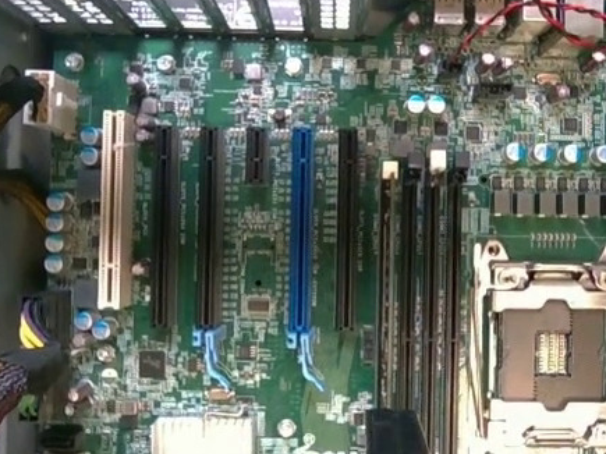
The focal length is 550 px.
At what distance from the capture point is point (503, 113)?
24.7 cm

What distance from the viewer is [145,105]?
0.26 metres

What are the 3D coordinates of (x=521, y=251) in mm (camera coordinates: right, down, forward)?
(101, 11, 246)

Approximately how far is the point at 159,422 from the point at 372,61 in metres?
0.19

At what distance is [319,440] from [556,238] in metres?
0.14

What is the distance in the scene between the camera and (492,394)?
0.799ft

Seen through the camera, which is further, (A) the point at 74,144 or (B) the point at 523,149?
(A) the point at 74,144

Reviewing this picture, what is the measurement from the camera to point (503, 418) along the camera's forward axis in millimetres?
242

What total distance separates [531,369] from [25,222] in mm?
237

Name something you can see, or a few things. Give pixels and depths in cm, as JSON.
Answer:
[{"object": "silver CPU socket", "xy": [557, 346], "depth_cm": 24.3}, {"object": "motherboard", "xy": [254, 270], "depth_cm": 25.4}]

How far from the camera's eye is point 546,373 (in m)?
0.24

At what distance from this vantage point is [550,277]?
242 millimetres

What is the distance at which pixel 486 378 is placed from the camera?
0.795 ft

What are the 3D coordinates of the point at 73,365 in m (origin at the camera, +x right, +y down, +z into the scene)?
(-0.104, 0.063, 0.258)

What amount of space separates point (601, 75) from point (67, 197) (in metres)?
0.25

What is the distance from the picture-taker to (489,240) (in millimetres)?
247
